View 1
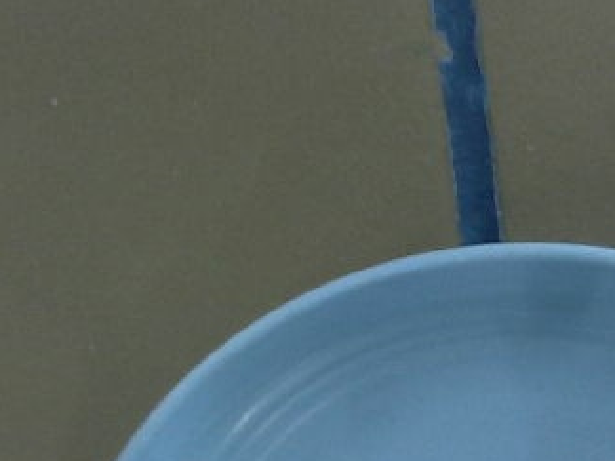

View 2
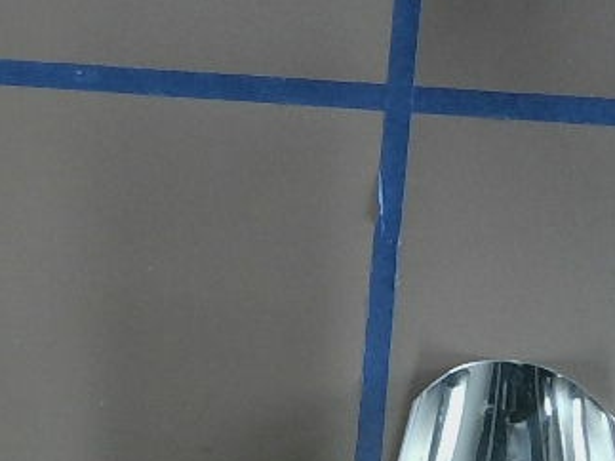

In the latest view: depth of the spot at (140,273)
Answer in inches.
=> About 13.5 inches.
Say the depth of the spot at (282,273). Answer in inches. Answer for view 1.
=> 8.0 inches, roughly.
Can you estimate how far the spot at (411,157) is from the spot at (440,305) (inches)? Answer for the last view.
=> I get 2.2 inches.
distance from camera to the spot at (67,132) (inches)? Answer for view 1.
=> That's 8.6 inches.
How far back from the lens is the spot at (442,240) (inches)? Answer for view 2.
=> It's roughly 12.8 inches from the lens.
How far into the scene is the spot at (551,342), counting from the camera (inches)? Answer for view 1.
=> About 7.1 inches from the camera.
